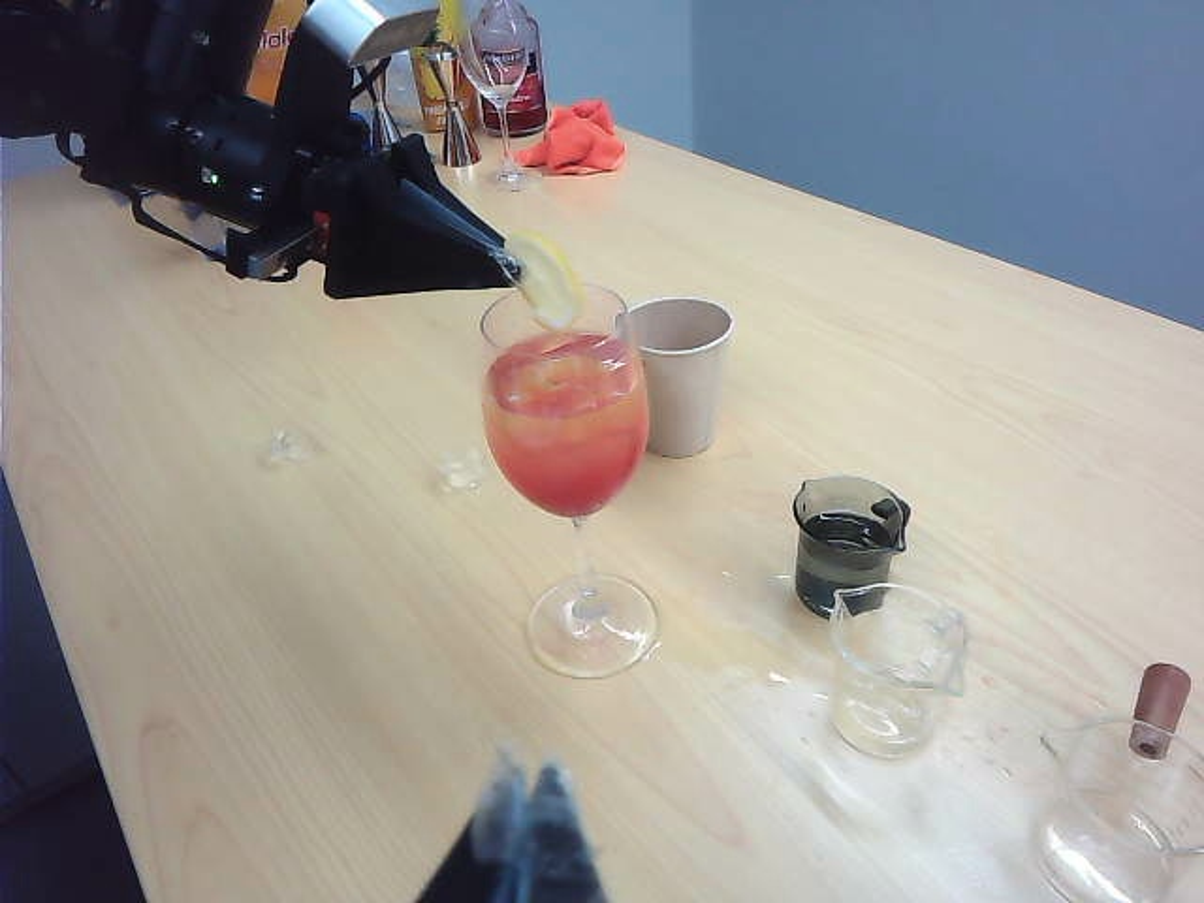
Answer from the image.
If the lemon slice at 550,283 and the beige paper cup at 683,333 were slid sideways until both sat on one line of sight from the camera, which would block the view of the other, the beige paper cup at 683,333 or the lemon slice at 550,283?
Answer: the lemon slice
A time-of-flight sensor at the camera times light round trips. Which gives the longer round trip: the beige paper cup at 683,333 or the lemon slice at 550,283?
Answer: the beige paper cup
